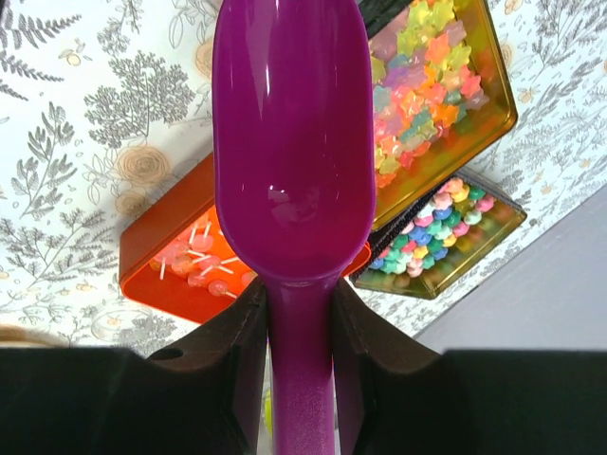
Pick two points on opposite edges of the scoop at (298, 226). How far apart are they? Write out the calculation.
Actual size ~ 5.0 cm
Edges: (222, 228), (370, 225)
Apparent size = sqrt((370 - 222)**2 + (228 - 225)**2) = 148 px
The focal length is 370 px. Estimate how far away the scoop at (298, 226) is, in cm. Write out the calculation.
Distance from the camera = focal length * actual size / apparent size = 370 * 5.0 / 148 = 12.5 cm
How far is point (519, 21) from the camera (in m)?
0.320
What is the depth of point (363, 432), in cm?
6.4
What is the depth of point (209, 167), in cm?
30.6
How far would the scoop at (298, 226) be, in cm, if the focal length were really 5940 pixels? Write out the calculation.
Distance from the camera = focal length * actual size / apparent size = 5940 * 5.0 / 148 = 200.7 cm
